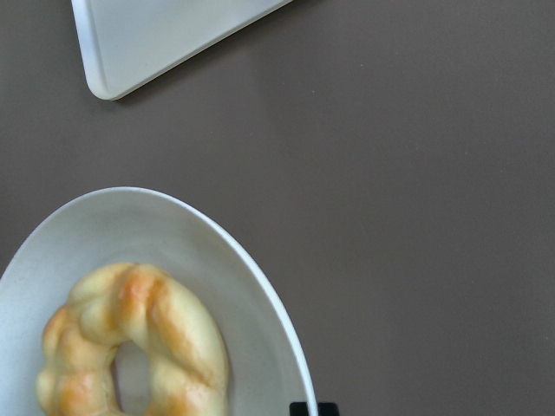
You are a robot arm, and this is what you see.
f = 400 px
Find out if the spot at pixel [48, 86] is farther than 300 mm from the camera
Yes
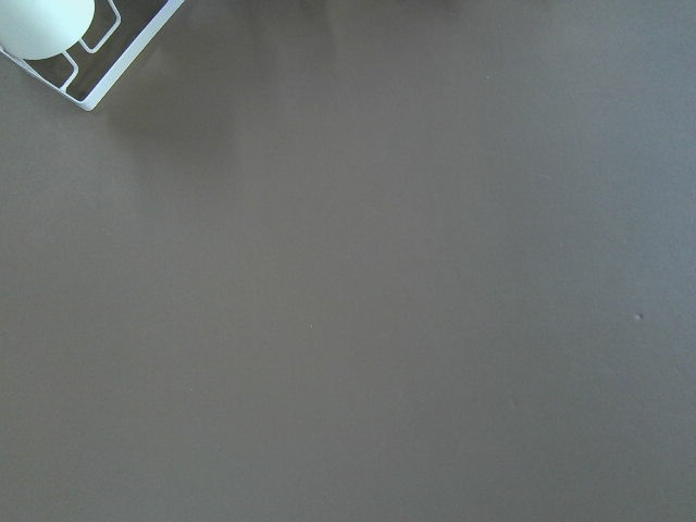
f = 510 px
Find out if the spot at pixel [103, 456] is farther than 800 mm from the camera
No
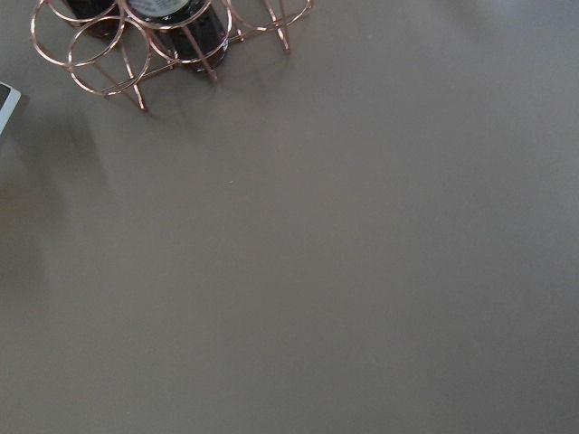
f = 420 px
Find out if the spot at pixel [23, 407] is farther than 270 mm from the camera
Yes
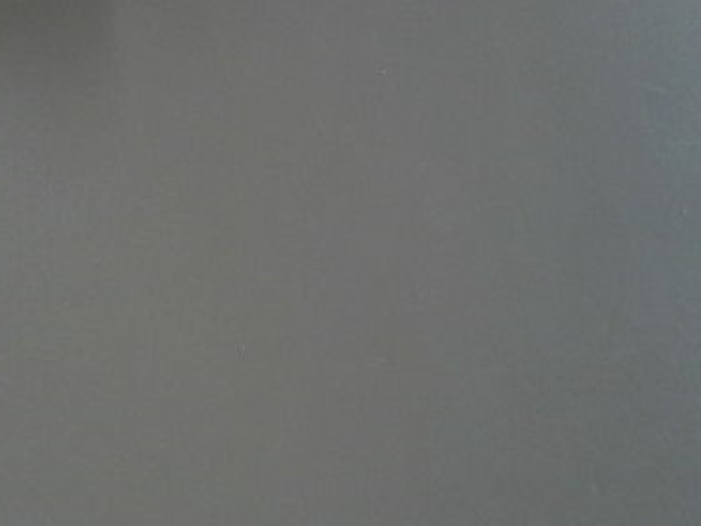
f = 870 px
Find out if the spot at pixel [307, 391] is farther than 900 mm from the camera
No
